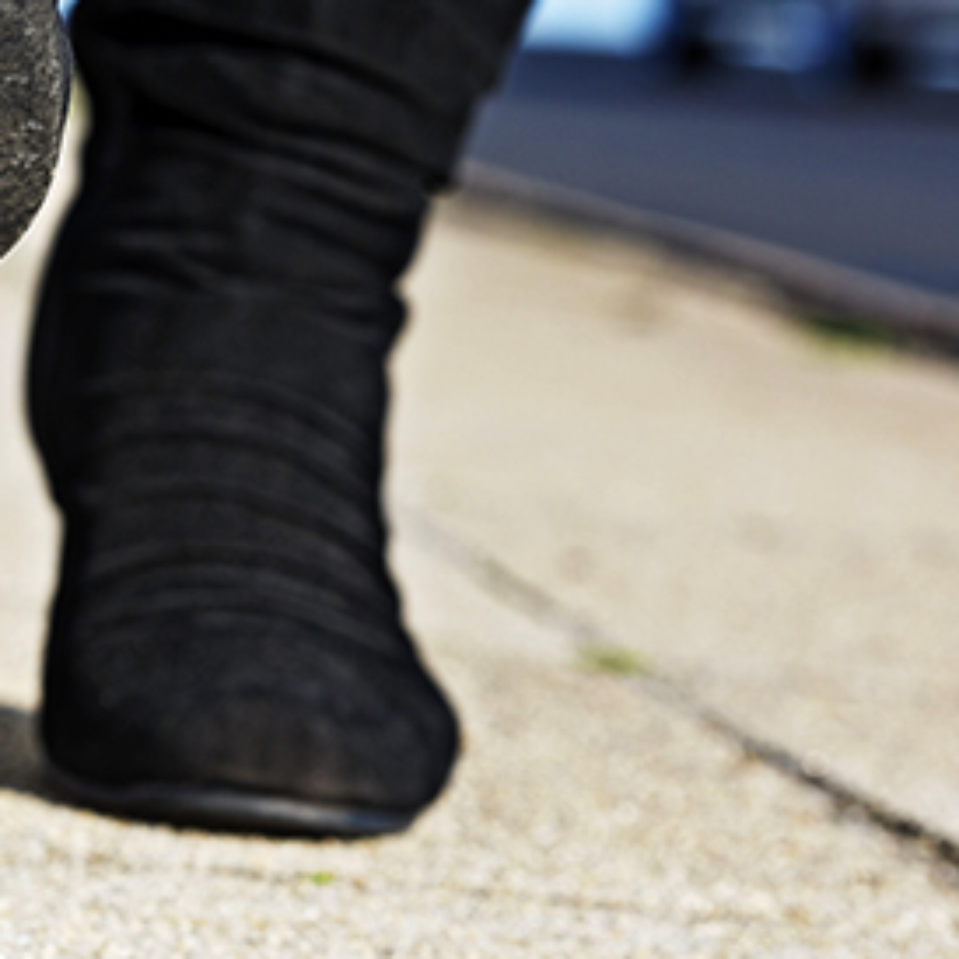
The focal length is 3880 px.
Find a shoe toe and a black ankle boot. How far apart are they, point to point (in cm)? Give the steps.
Shoe toe: pixel (250, 715), depth ≈ 80.0 cm
Black ankle boot: pixel (229, 495), depth ≈ 84.2 cm
Gap across the image ≈ 4.4 cm
Depth gap = 84.2 − 80.0 = 4.2 cm
Distance = √(gap across the image² + depth gap²) = √(4.4² + 4.2²) = 6.1 cm
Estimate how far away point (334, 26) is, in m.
0.836
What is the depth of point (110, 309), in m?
0.854
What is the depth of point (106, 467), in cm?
84.8
